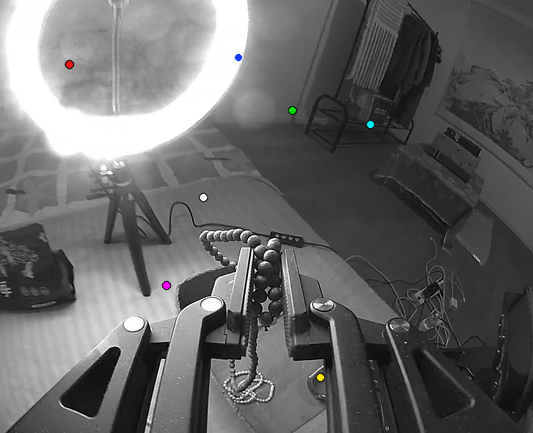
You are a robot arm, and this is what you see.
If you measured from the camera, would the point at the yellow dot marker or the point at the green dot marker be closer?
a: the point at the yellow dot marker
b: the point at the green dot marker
a
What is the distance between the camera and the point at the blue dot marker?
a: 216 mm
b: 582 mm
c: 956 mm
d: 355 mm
a
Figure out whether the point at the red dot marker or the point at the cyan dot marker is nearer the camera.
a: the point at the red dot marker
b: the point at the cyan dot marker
a
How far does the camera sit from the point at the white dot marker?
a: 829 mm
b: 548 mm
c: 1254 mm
b
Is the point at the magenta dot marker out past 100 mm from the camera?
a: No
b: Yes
b
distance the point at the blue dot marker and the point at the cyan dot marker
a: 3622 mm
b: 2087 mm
b
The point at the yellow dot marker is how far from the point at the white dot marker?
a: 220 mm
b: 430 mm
b
